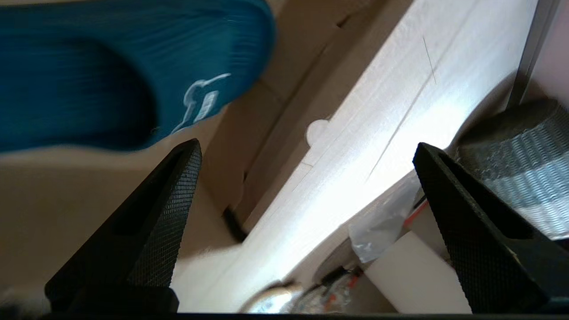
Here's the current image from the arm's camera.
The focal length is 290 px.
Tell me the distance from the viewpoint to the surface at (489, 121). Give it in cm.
78.4 centimeters, roughly.

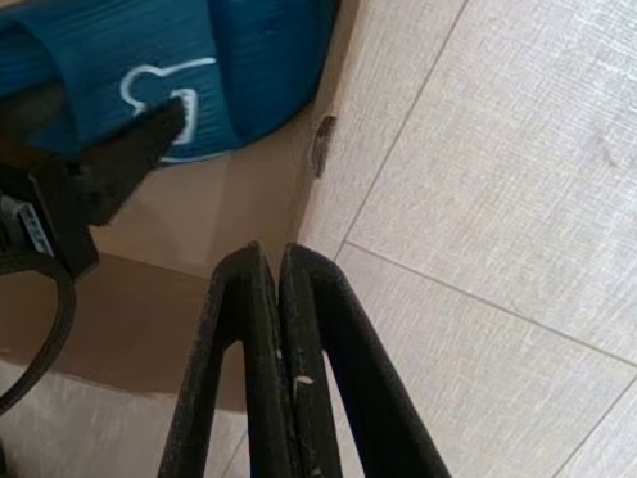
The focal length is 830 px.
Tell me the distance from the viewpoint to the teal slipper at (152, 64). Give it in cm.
41.1 centimeters, roughly.

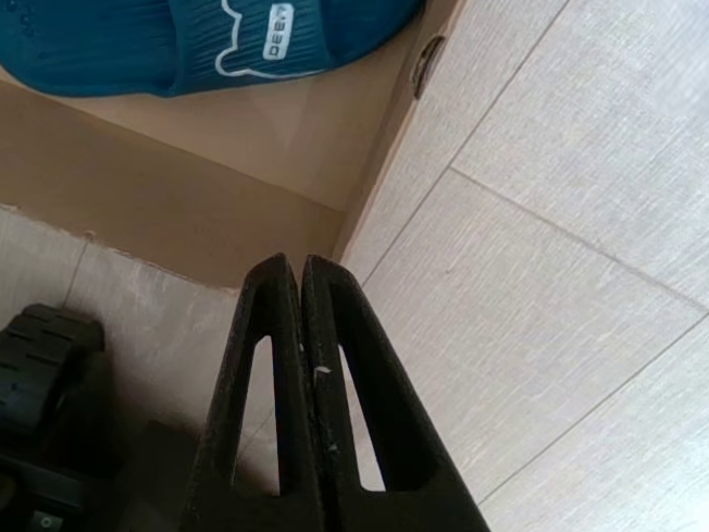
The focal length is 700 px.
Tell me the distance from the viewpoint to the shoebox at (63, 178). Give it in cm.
40.7 centimeters, roughly.

